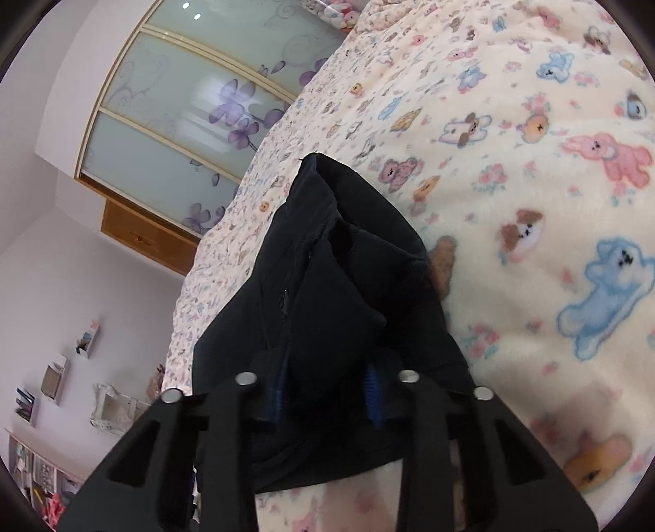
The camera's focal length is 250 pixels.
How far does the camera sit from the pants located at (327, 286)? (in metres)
0.100 metres.
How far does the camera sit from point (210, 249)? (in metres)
0.985 metres.
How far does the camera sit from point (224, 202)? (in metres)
2.185 metres.
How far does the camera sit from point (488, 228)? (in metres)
0.098 metres.
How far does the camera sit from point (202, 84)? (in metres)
1.455 metres.
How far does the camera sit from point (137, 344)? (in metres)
1.992 metres.
